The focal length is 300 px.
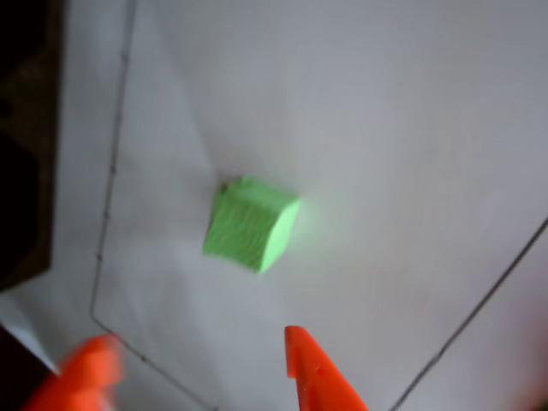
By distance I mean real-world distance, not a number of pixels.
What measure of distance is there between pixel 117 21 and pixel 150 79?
0.038 meters

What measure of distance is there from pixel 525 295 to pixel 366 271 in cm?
6.9

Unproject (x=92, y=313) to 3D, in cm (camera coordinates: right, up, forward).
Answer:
(-16.5, -9.6, 27.4)

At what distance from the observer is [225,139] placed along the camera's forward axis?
0.172 meters

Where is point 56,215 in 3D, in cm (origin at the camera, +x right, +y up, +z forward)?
(-17.7, -0.5, 24.5)

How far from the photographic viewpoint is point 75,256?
0.254 metres

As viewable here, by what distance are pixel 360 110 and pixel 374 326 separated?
4.63 inches

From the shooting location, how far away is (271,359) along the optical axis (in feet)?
0.673

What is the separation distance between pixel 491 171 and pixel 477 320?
73mm

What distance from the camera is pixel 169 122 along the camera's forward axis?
18.5 cm

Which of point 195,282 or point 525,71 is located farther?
point 195,282

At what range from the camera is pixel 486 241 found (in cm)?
13.5

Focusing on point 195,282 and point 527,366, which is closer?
point 527,366

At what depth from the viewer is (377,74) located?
5.36 inches

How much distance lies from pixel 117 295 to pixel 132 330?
3.4 centimetres

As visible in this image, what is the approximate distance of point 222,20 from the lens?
0.154 m

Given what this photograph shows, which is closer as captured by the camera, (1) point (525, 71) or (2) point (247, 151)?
(1) point (525, 71)

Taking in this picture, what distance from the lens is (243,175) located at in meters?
0.173

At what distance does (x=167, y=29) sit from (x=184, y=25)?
0.012 meters

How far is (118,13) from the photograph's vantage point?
6.94 inches

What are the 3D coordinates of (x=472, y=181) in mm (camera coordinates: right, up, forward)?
(89, 12, 133)
